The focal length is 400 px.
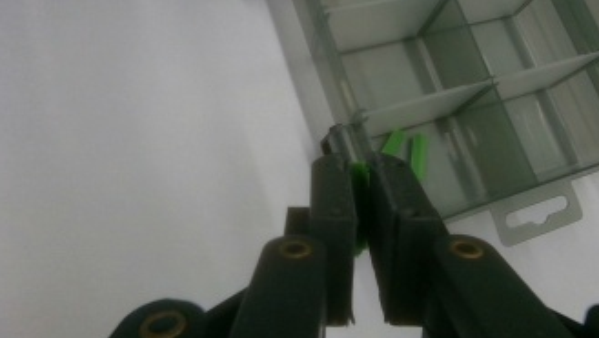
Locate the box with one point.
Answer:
[481,57]

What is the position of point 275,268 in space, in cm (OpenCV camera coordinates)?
(-0.4, 1.6, 6.4)

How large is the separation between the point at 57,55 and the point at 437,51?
188mm

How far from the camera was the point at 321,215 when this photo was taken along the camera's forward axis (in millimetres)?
75

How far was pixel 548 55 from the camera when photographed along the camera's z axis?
22.0cm

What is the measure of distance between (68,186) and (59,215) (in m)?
0.013

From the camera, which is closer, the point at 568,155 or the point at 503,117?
the point at 503,117

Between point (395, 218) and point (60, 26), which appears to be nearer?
point (395, 218)

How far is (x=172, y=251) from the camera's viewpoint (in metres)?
0.178

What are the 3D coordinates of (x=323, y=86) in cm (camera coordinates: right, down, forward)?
(1.2, -4.1, 19.5)

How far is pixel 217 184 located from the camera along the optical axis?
0.186 m

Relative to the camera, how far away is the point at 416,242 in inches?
2.86

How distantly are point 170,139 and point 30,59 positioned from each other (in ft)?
0.250

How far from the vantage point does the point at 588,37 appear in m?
0.184

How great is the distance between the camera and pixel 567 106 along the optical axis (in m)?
0.213

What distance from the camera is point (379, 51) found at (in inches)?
8.23

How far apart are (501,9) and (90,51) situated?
217 mm

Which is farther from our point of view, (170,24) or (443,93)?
(170,24)
